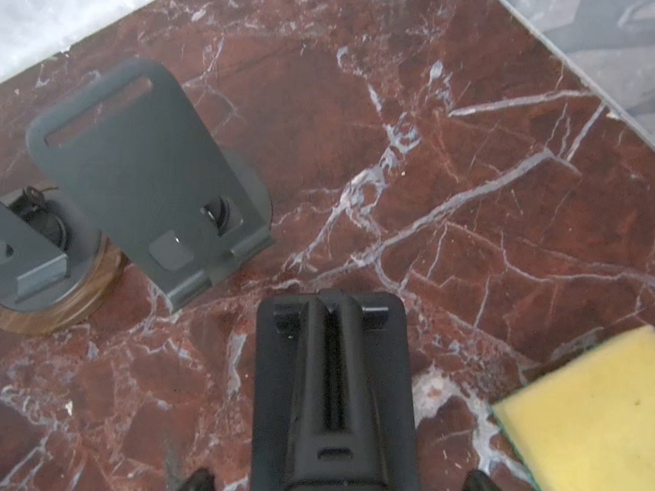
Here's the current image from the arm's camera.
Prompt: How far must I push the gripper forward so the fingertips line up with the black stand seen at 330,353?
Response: 43 millimeters.

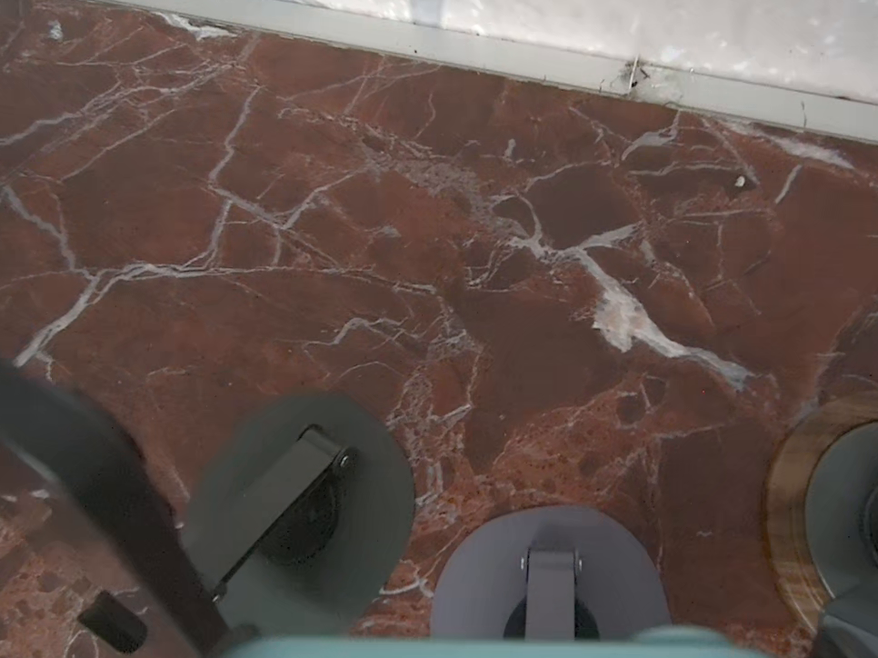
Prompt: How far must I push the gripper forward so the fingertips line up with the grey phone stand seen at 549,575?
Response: 86 millimeters.

